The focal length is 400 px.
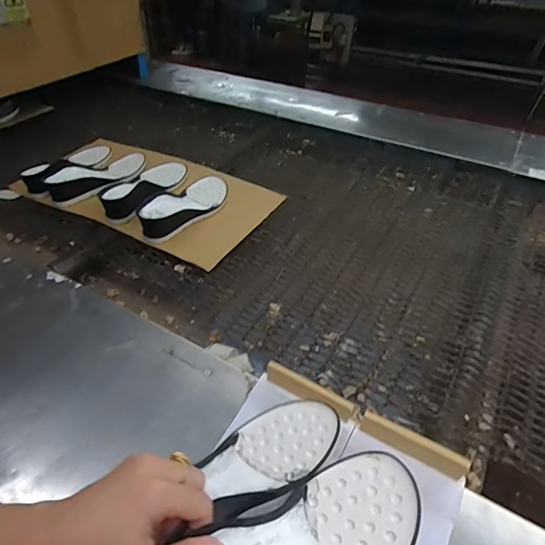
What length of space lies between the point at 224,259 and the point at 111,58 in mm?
918

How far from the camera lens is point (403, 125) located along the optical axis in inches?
43.88

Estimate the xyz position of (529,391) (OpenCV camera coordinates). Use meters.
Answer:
(0.330, 0.154, 0.530)

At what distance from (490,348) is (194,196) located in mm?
577

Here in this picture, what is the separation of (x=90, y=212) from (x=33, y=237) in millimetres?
126

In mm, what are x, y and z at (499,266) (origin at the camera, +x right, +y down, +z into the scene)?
(395, -10, 721)

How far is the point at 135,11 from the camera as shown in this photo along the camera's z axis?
1.21 meters

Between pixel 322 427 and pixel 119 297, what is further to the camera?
pixel 119 297

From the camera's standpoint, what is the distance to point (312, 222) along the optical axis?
823mm

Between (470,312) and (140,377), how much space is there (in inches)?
19.59

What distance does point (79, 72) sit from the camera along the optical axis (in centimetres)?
114.9

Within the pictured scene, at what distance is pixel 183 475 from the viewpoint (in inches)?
10.88

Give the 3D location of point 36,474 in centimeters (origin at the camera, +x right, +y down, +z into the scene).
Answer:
(-24.8, 21.2, 40.3)

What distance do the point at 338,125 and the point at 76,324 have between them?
0.85 m

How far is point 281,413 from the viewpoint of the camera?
1.375 ft

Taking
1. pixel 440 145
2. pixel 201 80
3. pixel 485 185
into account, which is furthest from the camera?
pixel 201 80

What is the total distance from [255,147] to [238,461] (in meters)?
0.84

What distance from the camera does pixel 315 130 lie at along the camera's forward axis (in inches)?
43.52

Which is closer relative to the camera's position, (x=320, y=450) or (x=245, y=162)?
(x=320, y=450)

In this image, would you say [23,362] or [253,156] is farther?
[253,156]

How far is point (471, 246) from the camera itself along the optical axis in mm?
762

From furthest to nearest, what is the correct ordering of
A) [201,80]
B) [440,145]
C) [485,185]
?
[201,80] > [440,145] > [485,185]

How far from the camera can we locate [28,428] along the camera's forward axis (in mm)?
442
